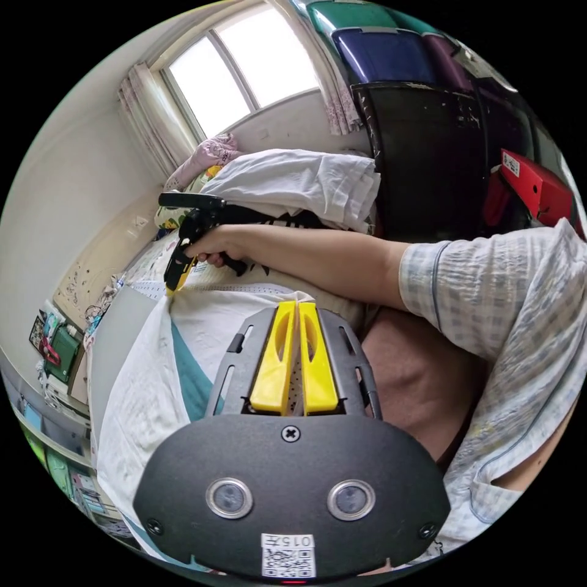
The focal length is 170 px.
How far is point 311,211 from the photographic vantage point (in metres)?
0.343

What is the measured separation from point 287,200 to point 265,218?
3.45 inches

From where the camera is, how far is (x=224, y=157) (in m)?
1.217

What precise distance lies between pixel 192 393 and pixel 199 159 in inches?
72.23

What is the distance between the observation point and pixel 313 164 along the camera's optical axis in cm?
32.3

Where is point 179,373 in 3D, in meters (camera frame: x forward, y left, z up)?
(0.216, 0.181, -0.116)

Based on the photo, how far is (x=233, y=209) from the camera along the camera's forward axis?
408 millimetres

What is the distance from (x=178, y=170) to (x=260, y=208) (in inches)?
74.21

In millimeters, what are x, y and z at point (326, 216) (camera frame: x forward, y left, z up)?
(309, -62, 160)

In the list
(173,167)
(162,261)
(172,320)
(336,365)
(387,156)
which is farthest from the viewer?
(173,167)

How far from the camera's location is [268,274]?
1.009 feet

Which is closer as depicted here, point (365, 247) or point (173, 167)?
point (365, 247)

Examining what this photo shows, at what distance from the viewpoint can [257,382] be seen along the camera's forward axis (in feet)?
0.225

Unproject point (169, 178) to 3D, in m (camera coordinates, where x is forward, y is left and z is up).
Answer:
(1.399, 1.498, 1.431)

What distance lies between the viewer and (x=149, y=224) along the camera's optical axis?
194.3 centimetres

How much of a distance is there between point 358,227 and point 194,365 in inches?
15.55

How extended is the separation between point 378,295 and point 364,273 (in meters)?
0.037

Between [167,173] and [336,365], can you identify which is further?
[167,173]

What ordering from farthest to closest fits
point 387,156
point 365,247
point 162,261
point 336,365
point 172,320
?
point 162,261
point 387,156
point 172,320
point 365,247
point 336,365

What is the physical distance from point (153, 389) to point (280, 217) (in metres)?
0.430

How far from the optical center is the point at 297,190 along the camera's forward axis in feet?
1.034

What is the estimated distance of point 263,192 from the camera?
34.2 centimetres

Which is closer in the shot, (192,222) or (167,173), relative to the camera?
(192,222)
